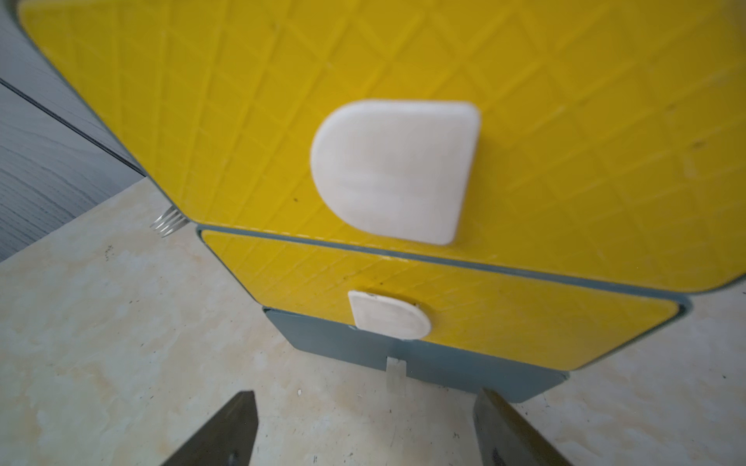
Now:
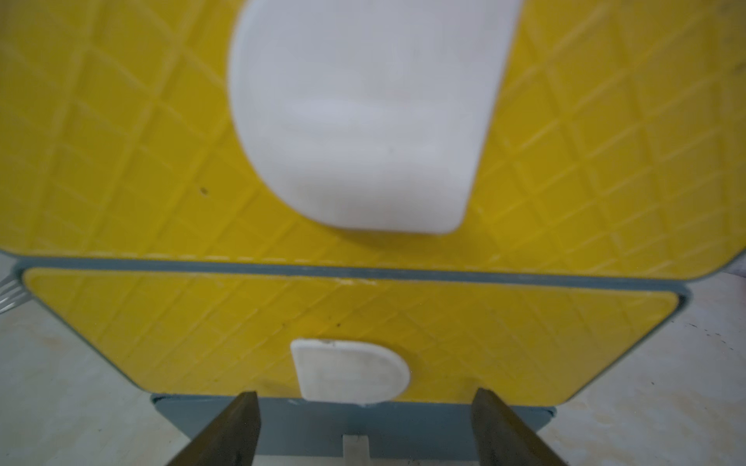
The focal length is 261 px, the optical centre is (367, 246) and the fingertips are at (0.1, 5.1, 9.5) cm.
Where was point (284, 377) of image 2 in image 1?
[344, 311]
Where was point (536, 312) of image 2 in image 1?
[537, 297]
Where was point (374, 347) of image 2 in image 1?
[404, 303]
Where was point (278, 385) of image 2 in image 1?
[340, 315]
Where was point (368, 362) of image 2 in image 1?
[399, 312]
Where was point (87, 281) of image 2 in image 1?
[232, 239]
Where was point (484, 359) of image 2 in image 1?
[496, 324]
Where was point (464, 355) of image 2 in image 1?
[479, 319]
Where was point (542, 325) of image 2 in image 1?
[539, 307]
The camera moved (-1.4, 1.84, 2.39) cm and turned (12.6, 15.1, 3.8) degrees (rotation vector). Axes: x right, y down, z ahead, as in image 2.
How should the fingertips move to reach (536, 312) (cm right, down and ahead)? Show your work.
Match in image 1: (537, 297)
Lens distortion: small
With the camera's turn undone = (537, 297) rotated by (-12.6, -15.1, -3.8) degrees = (463, 341)
Shift in x = 463 - 536 = -73 px
Pixels from centre = 463 - 367 = 96 px
Depth = (focal length · move right - pixels from centre · move ahead) / shift = (261 · (-1.4) - 96 · 2.39) / (-73) = (-365.4 - 229.44) / (-73) = -594.84 / (-73) = 8.1 cm
Right of the camera ≈ 5.3 cm
Down from the camera ≈ 1.9 cm
From the fingertips = (right, down, depth) - fingertips = (5.3, 1.9, 8.1) - (0.1, 5.1, 9.5) = (5.2, -3.2, -1.4) cm
Between the fingers? no
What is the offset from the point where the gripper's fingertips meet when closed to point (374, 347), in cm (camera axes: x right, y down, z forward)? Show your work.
Match in image 1: (404, 303)
Lens distortion: small
With the camera's turn undone = (404, 303) rotated by (-12.6, -15.1, -3.8) degrees = (341, 367)
Shift in x = 341 - 374 = -33 px
Pixels from centre = 341 - 367 = -26 px
Depth = (focal length · move right - pixels from centre · move ahead) / shift = (261 · (-1.4) - (-26) · 2.39) / (-33) = (-365.4 - (-62.14)) / (-33) = -303.26 / (-33) = 9.2 cm
Right of the camera ≈ 0.2 cm
Down from the camera ≈ 3.3 cm
From the fingertips = (right, down, depth) - fingertips = (0.2, 3.3, 9.2) - (0.1, 5.1, 9.5) = (0.1, -1.8, -0.3) cm
Between the fingers? maybe
